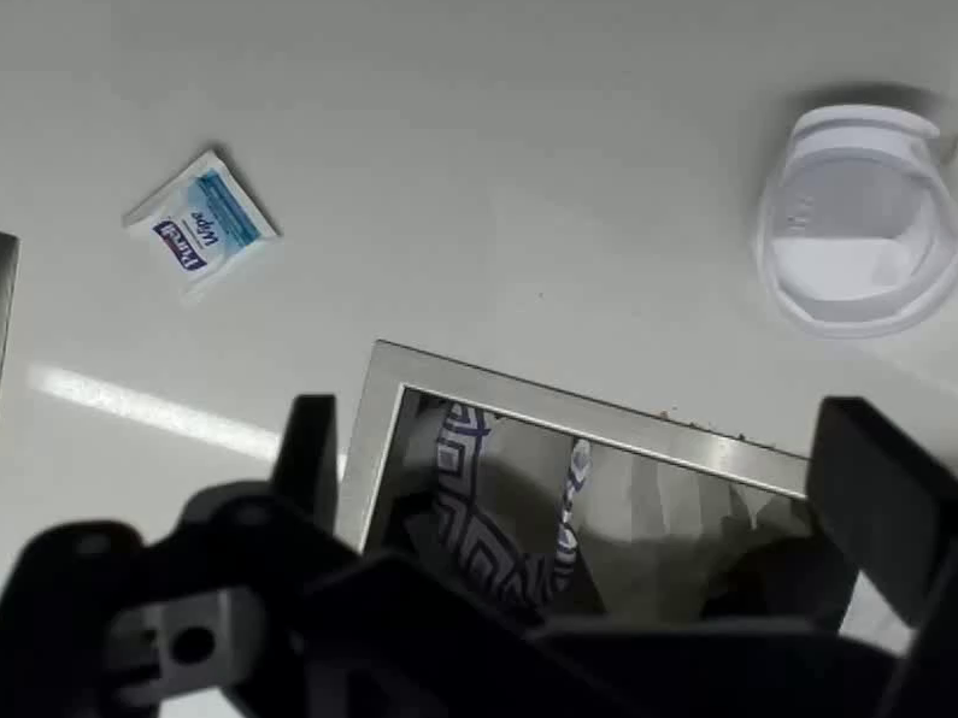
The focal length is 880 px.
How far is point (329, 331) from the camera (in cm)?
41.2
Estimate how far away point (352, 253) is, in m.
0.404
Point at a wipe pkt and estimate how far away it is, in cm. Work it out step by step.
Pixel: (200, 223)
Endpoints: (166, 183), (231, 261)
Apparent size = √((231 − 166)² + (261 − 183)²) = 102 px
Actual size ≈ 4.7 cm
Depth = focal length × actual size / apparent size = 880 × 4.7 / 102 = 40.5 cm
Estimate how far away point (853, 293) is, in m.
0.353
